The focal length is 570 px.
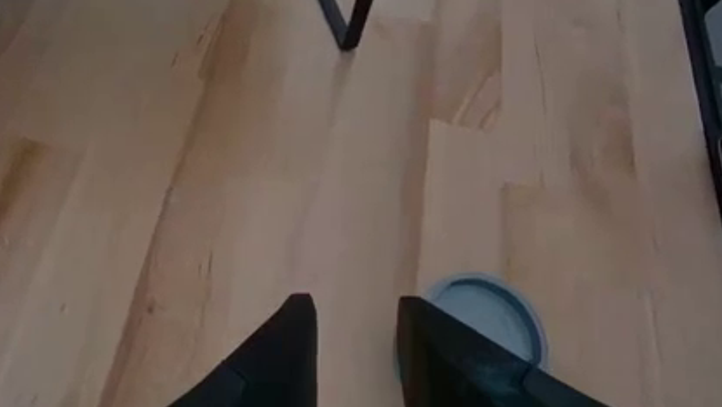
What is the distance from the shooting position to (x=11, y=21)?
0.32 meters

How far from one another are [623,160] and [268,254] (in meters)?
0.24

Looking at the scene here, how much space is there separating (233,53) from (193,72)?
2.9 centimetres

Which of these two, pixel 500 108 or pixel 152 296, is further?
pixel 500 108

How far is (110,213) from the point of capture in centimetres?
27.7

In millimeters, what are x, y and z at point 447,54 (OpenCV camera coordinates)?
(57, -99, 386)

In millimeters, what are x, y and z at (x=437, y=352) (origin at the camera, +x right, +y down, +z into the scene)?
(11, 21, 81)

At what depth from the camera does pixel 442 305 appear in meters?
0.27

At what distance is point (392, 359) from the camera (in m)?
0.28

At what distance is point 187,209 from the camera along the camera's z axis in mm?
289

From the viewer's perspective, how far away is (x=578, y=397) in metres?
0.07

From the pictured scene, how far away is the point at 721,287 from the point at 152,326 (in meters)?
0.33

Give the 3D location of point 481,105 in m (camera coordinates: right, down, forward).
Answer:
(0.076, -0.063, 0.372)

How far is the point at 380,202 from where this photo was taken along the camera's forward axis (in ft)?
1.05

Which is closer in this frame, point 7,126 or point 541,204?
point 7,126

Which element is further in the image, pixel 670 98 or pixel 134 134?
pixel 670 98

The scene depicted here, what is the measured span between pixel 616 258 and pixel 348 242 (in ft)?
0.53

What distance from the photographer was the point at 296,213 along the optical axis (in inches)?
11.95

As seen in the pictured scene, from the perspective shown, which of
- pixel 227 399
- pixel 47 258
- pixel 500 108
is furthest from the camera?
pixel 500 108

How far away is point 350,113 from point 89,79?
0.15 meters

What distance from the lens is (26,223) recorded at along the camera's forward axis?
26.4 centimetres

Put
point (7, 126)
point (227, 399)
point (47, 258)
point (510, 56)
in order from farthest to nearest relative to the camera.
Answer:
point (510, 56) → point (7, 126) → point (47, 258) → point (227, 399)

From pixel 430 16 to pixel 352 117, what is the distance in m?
0.11
